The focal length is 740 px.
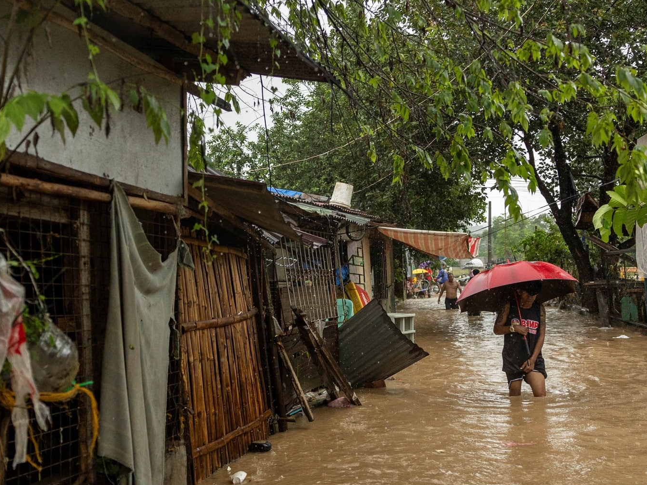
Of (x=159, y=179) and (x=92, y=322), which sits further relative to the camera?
(x=159, y=179)

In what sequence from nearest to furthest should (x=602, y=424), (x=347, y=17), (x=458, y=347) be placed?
(x=347, y=17)
(x=602, y=424)
(x=458, y=347)

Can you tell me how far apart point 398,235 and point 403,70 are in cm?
1425

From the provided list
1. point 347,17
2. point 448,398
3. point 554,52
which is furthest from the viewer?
point 448,398

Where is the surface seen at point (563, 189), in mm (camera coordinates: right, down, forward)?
(7037, -1572, 22170)

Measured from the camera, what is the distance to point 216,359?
7.07 meters

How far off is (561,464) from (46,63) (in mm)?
5682

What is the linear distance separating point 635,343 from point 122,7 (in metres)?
15.1

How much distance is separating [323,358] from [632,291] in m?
12.8

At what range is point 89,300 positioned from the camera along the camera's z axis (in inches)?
178

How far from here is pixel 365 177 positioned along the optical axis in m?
23.6

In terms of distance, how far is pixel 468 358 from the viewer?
618 inches

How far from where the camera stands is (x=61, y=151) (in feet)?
13.8

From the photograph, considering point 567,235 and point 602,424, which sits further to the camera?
point 567,235

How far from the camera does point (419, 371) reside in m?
14.0

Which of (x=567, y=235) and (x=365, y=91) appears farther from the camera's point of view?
(x=567, y=235)

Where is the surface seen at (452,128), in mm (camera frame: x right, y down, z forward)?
(2814, -2515, 16420)

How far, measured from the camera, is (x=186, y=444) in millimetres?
5188

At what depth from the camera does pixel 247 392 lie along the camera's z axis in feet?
26.2

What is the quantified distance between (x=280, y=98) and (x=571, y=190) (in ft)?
61.3

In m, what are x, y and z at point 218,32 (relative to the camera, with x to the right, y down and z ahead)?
(-0.53, -1.06, 3.67)

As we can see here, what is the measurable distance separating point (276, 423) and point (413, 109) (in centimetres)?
478

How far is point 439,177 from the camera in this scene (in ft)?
71.9
